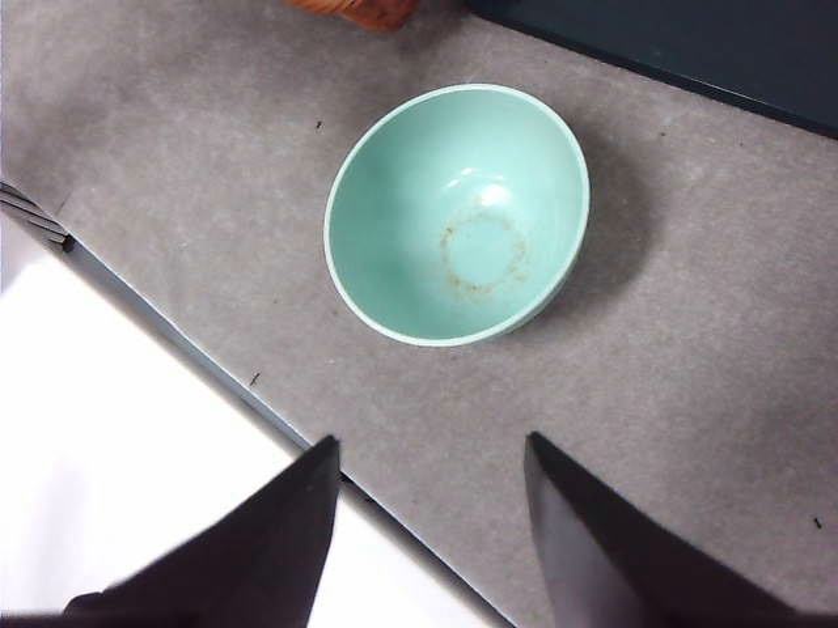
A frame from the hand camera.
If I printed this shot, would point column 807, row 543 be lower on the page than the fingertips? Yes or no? Yes.
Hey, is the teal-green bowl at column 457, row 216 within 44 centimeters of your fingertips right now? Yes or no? Yes.
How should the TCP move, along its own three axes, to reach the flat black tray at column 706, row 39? 13.2 centimeters to the right / 9.1 centimeters up / 20.7 centimeters forward.
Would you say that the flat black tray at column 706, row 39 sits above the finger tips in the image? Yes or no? Yes.
